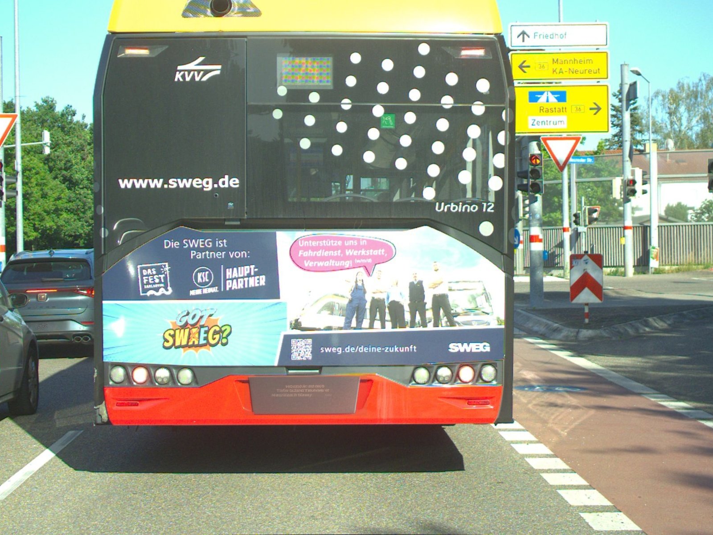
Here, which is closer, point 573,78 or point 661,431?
point 661,431

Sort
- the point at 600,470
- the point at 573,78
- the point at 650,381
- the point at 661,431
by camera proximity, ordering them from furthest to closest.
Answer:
the point at 573,78 → the point at 650,381 → the point at 661,431 → the point at 600,470

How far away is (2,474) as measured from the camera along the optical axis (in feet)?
33.1

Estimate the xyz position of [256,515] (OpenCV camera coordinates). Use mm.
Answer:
(-552, 1362, 8455)

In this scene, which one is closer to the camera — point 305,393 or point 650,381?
point 305,393

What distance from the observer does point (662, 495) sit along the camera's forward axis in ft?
30.1

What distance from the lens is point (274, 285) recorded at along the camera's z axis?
9052 mm

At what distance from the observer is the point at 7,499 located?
8939mm

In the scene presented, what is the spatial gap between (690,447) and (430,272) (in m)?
3.29

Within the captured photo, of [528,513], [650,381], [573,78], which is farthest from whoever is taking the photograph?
[573,78]

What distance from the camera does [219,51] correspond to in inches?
355

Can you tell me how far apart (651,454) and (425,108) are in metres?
3.36

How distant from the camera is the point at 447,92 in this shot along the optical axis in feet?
29.9

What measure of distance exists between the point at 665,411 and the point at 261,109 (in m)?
6.16

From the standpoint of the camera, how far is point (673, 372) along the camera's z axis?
17.7 metres

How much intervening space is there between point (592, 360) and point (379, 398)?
10.4m

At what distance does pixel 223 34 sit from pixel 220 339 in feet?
5.89

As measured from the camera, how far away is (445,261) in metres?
9.06

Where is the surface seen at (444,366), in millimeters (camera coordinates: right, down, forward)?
(524, 581, 9069)

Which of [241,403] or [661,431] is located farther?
[661,431]

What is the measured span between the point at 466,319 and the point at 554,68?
874 inches

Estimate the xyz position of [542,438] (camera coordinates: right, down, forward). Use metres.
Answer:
(1.44, 1.31, 11.80)

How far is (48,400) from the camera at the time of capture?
1356cm
